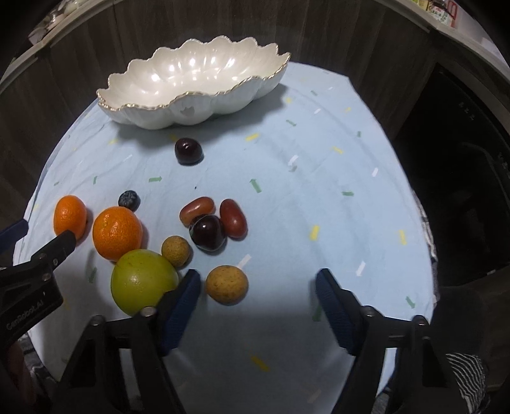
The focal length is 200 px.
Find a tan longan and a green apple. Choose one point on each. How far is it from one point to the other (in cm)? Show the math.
Tan longan: at (226, 284), depth ≈ 11.6 cm
Green apple: at (143, 280), depth ≈ 9.6 cm
Gap in the image plane ≈ 4.7 cm
Depth gap = 11.6 - 9.6 = 2.0 cm
Total distance = sqrt(gap in the image plane^2 + depth gap^2) = sqrt(4.7^2 + 2.0^2) = 5.1 cm
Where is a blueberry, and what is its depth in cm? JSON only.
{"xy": [129, 200], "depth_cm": 15.3}
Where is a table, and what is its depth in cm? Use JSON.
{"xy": [366, 212], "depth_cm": 16.6}
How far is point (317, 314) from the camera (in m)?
0.126
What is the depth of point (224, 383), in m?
0.100
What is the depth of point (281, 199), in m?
0.170
